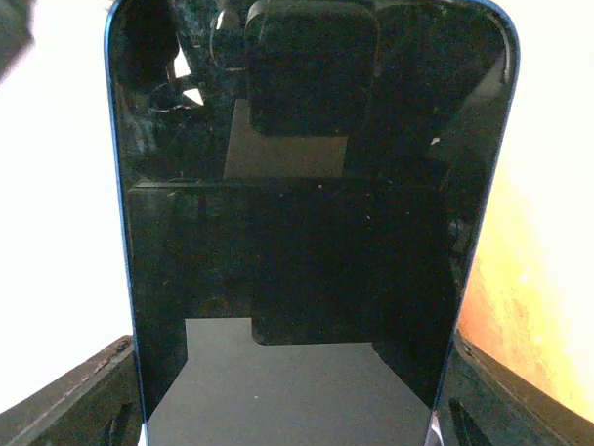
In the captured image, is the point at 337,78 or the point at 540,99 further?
the point at 540,99

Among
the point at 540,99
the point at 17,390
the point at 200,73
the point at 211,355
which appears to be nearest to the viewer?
the point at 200,73

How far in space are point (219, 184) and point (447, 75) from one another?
4.6 centimetres

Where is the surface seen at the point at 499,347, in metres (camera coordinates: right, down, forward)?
(0.124, 0.076, 0.235)

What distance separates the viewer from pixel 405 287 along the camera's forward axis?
0.277 feet

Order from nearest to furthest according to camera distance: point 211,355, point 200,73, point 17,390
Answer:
point 200,73 → point 211,355 → point 17,390

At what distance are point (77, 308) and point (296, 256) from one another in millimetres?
581

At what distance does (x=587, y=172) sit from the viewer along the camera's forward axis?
197 mm

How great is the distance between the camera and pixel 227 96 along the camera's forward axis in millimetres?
67

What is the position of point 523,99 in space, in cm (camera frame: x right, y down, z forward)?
(12.7, -6.9, 21.5)

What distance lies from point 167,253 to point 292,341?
1.35 inches

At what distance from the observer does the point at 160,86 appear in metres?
0.065

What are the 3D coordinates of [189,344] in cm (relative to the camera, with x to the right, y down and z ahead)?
(-2.4, 2.7, 8.4)

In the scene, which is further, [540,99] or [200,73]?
[540,99]

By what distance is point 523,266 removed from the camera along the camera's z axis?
0.222 meters

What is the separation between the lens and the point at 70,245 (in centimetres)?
51.8

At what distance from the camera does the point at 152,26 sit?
6.2 centimetres

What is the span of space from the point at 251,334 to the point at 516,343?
20.5cm

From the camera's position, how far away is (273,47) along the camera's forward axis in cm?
6.5

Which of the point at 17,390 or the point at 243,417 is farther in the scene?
the point at 17,390

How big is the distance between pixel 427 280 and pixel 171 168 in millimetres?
58

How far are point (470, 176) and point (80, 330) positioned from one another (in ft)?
2.049

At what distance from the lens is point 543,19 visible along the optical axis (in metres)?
0.204
